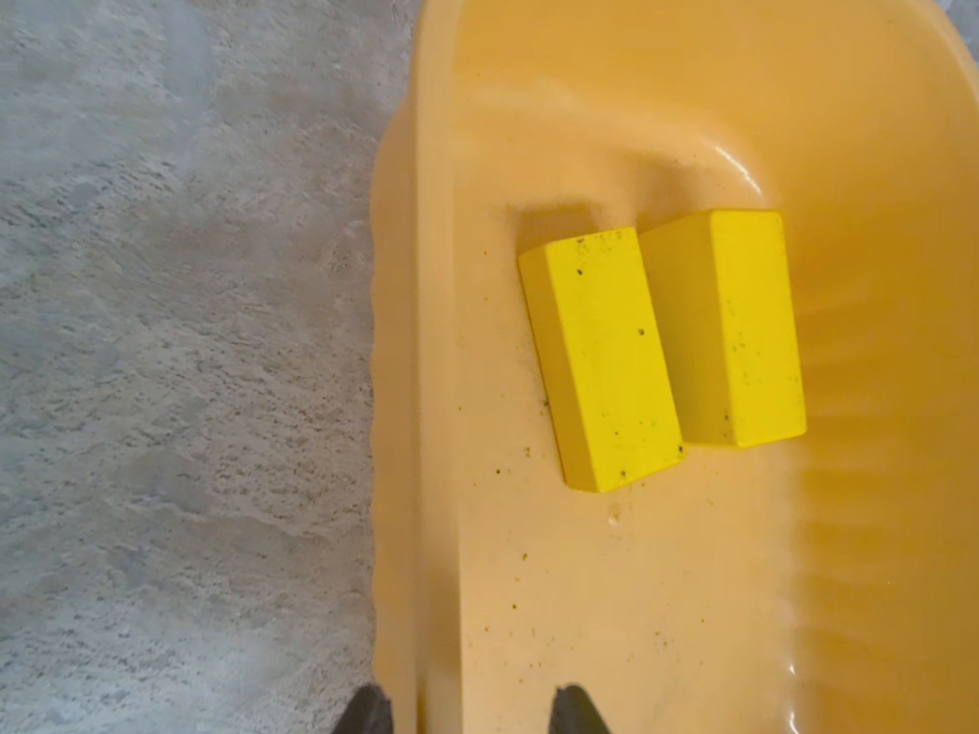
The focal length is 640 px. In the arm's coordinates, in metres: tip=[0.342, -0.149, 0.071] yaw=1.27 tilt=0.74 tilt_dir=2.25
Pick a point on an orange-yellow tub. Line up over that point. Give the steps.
Orange-yellow tub: at (789, 613)
Going straight down, the gripper lands at: (360, 610)
Gap right in the picture ≈ 0.137 m
Gap up in the picture ≈ -0.016 m
Picture right, in the arm's axes = (cos(yaw), sin(yaw)) = (cos(1.27), sin(1.27)) = (0.296, 0.955)
Picture up, in the arm's axes = (-sin(yaw), cos(yaw)) = (-0.955, 0.296)
Move = gap right × picture right + gap up × picture up = 0.137 × (0.296, 0.955) + (-0.016) × (-0.955, 0.296) = (0.056, 0.126) m
Goal = tip + move = (0.342, -0.149) + (0.056, 0.126) = (0.398, -0.023) m
Length of the move = √(0.056² + 0.126²) = 0.138 m
Already lined up (within 0.02 m)? 0.138 ≥ 0.02, so no
